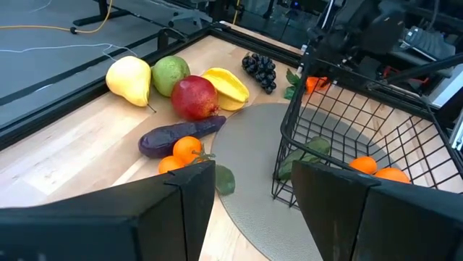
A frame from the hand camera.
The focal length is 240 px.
Should a centred tool travel towards or away from the left side of the frame to grab the pear at (129, 72)?
[1] towards
[2] away from
1
If someone looked at this image through the back of the sheet, on which side of the purple eggplant at (156, 142) would they see the yellow fruit at (232, 90), left or right?
[1] left
[2] right
1
If someone viewed this photo upside down, would the yellow fruit at (232, 90) look higher than the purple eggplant at (156, 142) to them?
[1] yes
[2] no
2
Does nudging the pear at (129, 72) on its right side, as the camera sees it, move it closer or farther, relative to the yellow fruit at (232, 90)?
[1] farther
[2] closer
1
If a horizontal line swept up the image from its bottom edge, which would it touch first, the purple eggplant at (156, 142) or the pear at (129, 72)?
[1] the pear
[2] the purple eggplant
2
